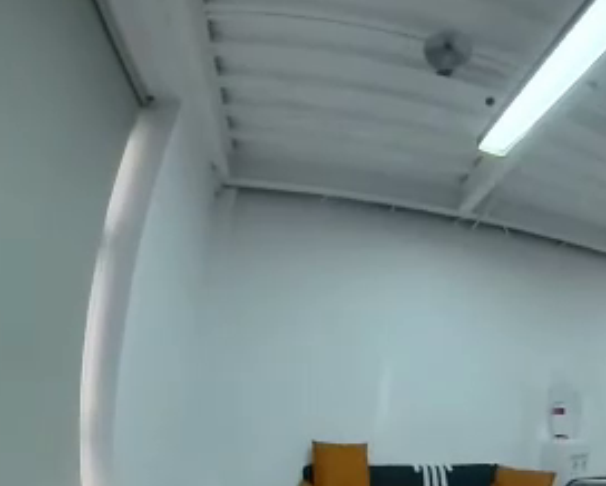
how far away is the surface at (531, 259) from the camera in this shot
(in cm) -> Approximately 278.0 cm
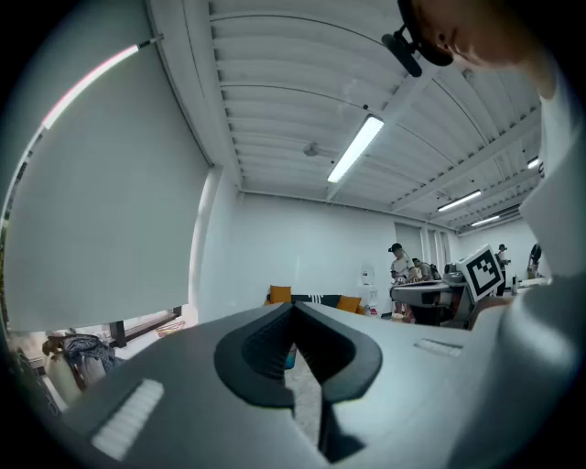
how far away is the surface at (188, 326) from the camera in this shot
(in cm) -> Approximately 117.1 cm
